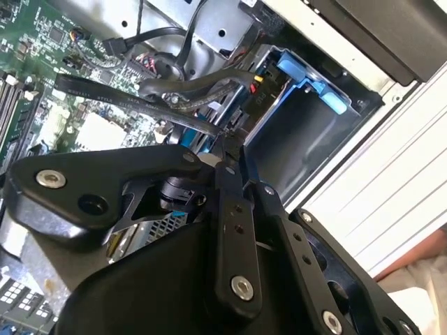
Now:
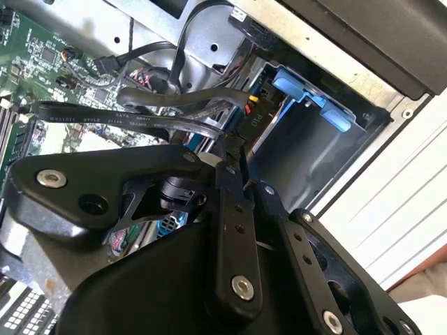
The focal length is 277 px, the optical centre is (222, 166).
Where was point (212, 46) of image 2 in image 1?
[220, 31]
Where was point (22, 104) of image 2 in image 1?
[27, 81]
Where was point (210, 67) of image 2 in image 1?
[217, 52]
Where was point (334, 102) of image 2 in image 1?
[332, 87]
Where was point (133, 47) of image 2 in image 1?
[141, 31]
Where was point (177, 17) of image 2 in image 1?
[189, 2]
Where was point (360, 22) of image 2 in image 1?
[359, 11]
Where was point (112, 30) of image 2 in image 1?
[120, 13]
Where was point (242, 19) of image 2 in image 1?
[252, 5]
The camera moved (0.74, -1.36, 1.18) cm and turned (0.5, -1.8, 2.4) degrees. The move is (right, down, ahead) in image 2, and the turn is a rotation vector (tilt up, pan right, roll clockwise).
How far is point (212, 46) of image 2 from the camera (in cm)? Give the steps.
In image 1: (220, 31)
Lens distortion: small
With the camera's turn undone = (220, 31) rotated by (-0.5, 1.8, -2.4) degrees = (223, 34)
Shift in y = 34 - 46 = -12 px
Pixels from centre = 34 - 166 = -132 px
Depth = (focal length * move down - pixels from centre * move ahead) / shift = (277 * (-1.36) - (-132) * 1.18) / (-12) = (-376.72 - (-155.76)) / (-12) = -220.96 / (-12) = 18.4 cm
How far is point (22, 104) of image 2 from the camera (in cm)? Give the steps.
In image 1: (27, 81)
Lens distortion: small
With the camera's turn undone = (27, 81) rotated by (-0.5, 1.8, -2.4) degrees = (37, 93)
Shift in x = 37 - 22 = 15 px
Pixels from centre = 37 - 222 = -185 px
Depth = (focal length * move right - pixels from centre * move ahead) / shift = (277 * 0.74 - (-185) * 1.18) / 15 = (204.98 - (-218.3)) / 15 = 423.28 / 15 = 28.2 cm
